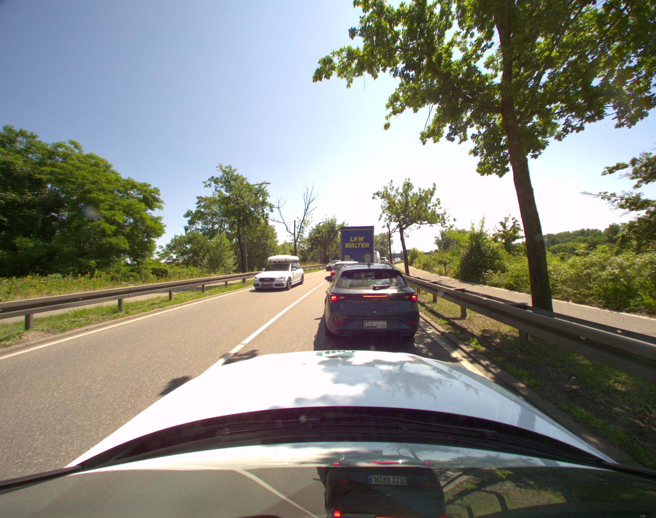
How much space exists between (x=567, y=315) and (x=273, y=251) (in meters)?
27.6

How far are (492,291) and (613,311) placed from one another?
3748 mm

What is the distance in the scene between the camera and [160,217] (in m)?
23.1

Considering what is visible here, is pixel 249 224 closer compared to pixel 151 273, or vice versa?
pixel 249 224

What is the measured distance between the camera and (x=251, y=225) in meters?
16.8

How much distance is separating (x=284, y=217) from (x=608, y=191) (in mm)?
23780

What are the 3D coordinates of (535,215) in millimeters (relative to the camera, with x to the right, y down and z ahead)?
(3540, -717, 4276)

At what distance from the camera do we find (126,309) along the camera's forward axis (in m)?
7.30

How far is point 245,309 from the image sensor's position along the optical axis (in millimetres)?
7687

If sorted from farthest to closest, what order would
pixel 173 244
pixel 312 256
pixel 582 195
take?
pixel 312 256
pixel 173 244
pixel 582 195

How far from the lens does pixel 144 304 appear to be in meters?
8.15

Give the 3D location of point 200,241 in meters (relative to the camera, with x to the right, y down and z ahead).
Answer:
(-16.32, -1.96, 30.22)

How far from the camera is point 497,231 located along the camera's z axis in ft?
61.4

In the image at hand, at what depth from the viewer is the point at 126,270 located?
18.5 meters

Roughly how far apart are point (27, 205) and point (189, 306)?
61.1 ft

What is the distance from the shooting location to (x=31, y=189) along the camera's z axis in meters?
17.3

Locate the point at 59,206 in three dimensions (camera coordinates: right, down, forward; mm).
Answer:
(-20050, -3678, 18041)

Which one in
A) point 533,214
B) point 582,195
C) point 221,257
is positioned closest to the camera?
point 533,214

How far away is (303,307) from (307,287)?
18.3 feet

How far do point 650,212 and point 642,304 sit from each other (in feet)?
22.9

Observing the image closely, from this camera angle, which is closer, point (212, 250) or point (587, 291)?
point (587, 291)

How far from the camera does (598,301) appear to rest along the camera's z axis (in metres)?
6.23

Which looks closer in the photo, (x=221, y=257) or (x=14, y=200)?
(x=14, y=200)
